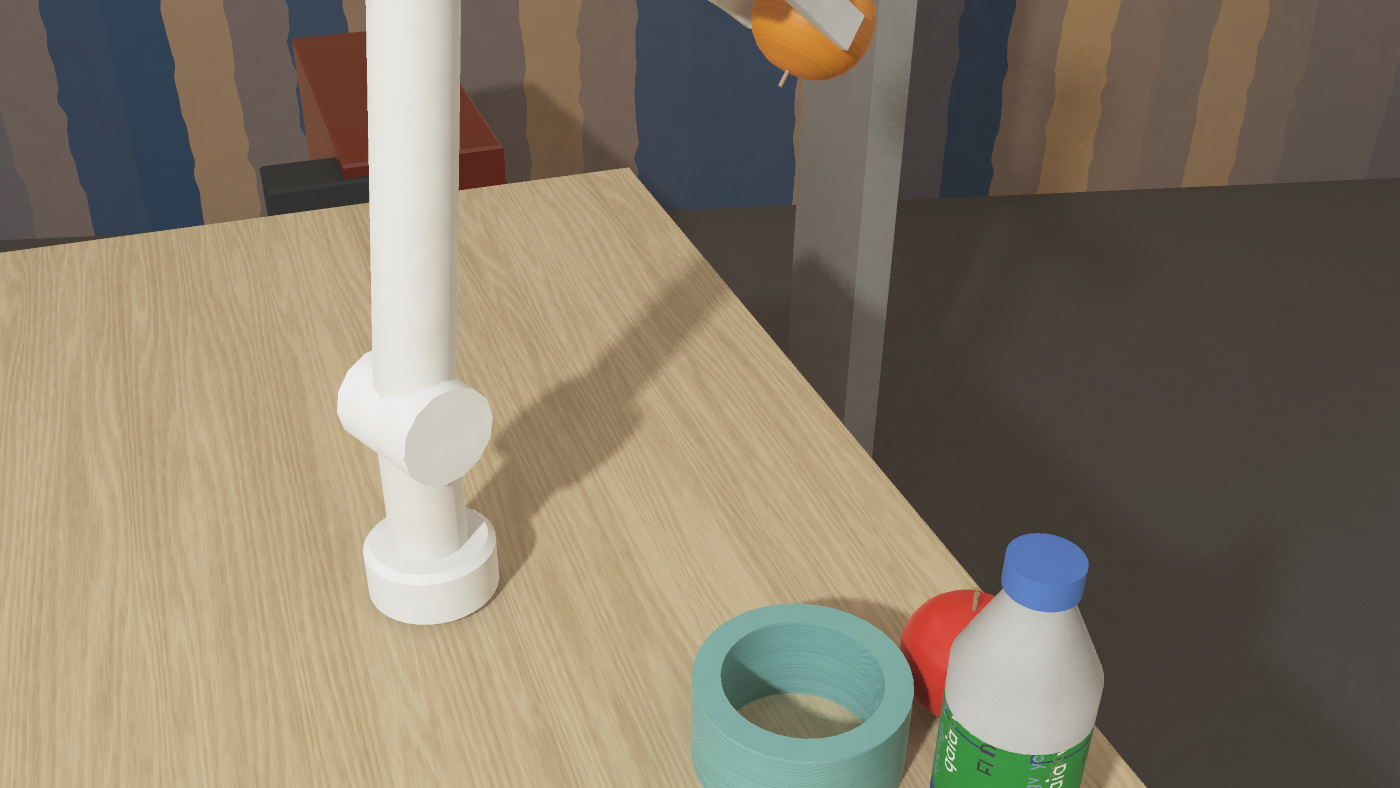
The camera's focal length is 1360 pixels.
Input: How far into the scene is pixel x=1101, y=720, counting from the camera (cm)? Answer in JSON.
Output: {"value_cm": 178.8}
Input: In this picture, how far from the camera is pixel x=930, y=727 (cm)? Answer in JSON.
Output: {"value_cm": 67.0}
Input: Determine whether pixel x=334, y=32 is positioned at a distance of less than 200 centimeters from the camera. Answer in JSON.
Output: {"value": false}
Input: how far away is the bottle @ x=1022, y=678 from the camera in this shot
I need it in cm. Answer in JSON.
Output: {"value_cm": 50.6}
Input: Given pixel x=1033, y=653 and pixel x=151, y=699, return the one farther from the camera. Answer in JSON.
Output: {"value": "pixel x=151, y=699"}
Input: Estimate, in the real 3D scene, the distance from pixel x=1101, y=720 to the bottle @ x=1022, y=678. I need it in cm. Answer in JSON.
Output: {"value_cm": 138.3}
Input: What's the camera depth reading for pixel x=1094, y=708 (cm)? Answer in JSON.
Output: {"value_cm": 51.8}
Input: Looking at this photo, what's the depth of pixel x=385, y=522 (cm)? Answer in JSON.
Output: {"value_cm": 74.5}
